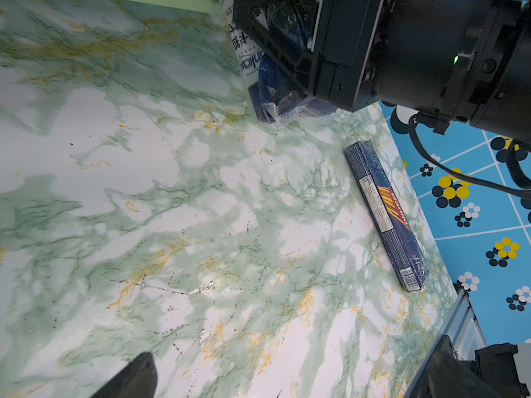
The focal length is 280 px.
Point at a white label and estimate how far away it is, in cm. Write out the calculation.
Location: (368, 186)
Edges: (364, 177), (387, 230)
Span in pixels = sqrt((387 - 364)^2 + (230 - 177)^2) = 58 px
Real span: about 9.8 cm
Depth = focal length * real span / span in pixels = 280 * 9.8 / 58 = 47.3 cm
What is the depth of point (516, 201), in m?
0.640
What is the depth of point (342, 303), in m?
0.386
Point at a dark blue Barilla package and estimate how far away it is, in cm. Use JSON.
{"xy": [398, 239], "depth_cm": 49.0}
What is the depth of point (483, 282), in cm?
69.9
